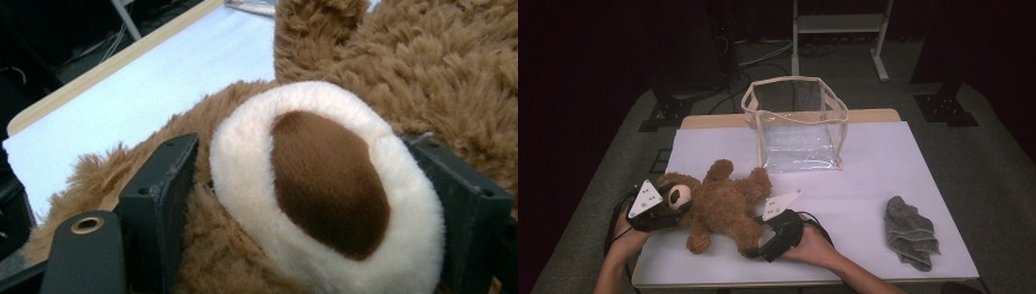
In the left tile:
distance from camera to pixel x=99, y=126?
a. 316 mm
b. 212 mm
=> a.
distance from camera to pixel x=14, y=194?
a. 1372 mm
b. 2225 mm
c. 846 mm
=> a.
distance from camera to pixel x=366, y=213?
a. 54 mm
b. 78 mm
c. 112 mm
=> b.
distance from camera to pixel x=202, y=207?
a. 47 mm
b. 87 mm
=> b.
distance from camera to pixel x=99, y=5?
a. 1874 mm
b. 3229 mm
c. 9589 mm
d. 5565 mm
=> a.
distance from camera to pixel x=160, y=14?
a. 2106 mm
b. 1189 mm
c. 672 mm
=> a.
